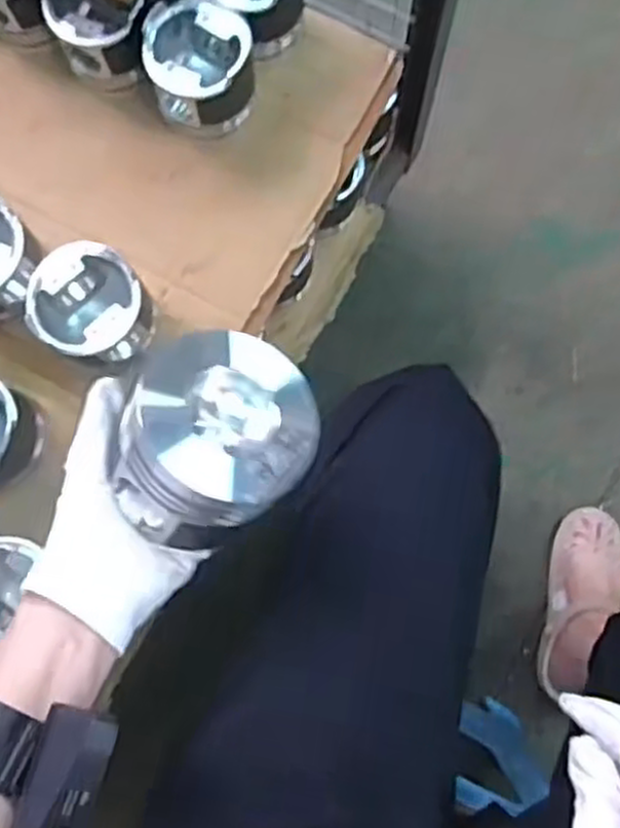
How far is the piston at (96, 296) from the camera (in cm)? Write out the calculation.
Opposite edges: (24, 305), (152, 304)
Physical span ≈ 11.8 cm
Span in the image = √((152 − 24)² + (305 − 304)²) = 128 px
Focal length ≈ 790 px
Distance = focal length × physical span / span in the image = 790 × 11.8 / 128 = 72.8 cm
